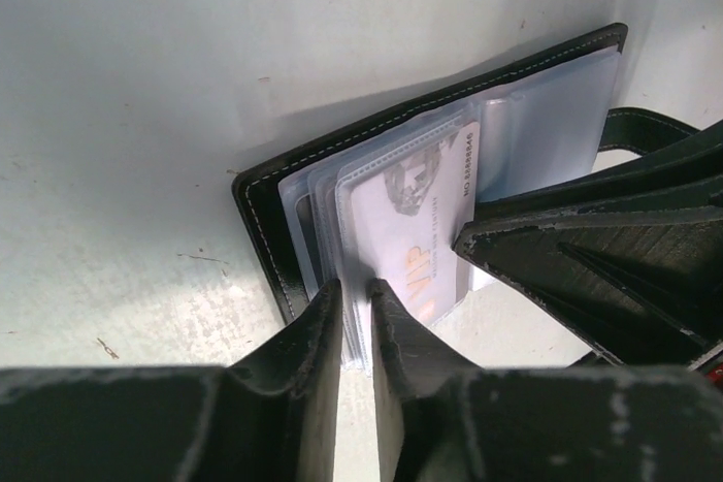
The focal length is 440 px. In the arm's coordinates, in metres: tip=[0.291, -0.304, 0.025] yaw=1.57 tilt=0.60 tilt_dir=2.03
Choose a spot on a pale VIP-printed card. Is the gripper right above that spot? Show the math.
Pale VIP-printed card: pixel (411, 209)
Where the gripper would land: (355, 288)
Gap right in the picture ~ 0.022 m
Gap up in the picture ~ 0.023 m
Picture right, in the arm's axes = (cos(yaw), sin(yaw)) = (cos(1.57), sin(1.57)) = (0.001, 1.000)
Picture up, in the arm's axes = (-sin(yaw), cos(yaw)) = (-1.000, 0.001)
Move = gap right * picture right + gap up * picture up = 0.022 * (0.001, 1.000) + 0.023 * (-1.000, 0.001) = (-0.023, 0.022) m
New position = tip + move = (0.291, -0.304) + (-0.023, 0.022) = (0.268, -0.282) m
Length of the move = sqrt((-0.023)**2 + 0.022**2) = 0.032 m
Lined up (within 0.02 m)? 0.032 >= 0.02, so no
